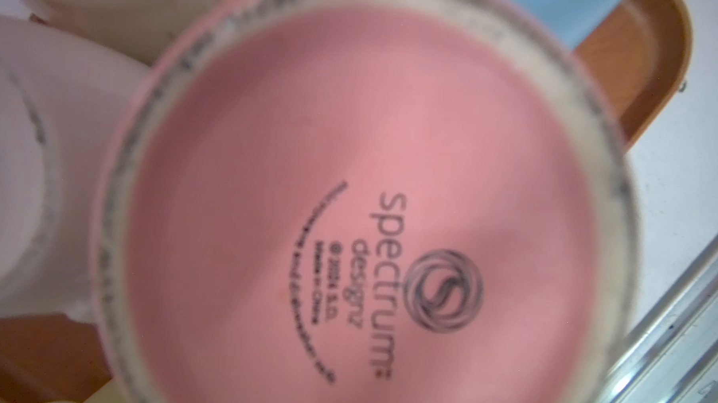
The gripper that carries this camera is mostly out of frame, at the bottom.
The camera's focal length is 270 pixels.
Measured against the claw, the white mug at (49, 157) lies left.
